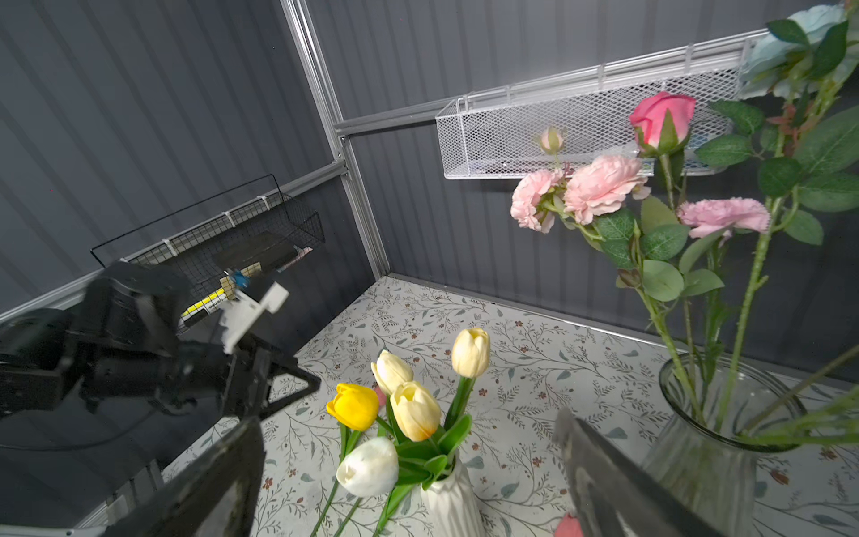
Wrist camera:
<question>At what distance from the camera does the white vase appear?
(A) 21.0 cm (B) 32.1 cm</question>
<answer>(B) 32.1 cm</answer>
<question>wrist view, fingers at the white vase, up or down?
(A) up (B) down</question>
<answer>(B) down</answer>
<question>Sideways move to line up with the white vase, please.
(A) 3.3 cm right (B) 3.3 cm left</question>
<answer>(A) 3.3 cm right</answer>
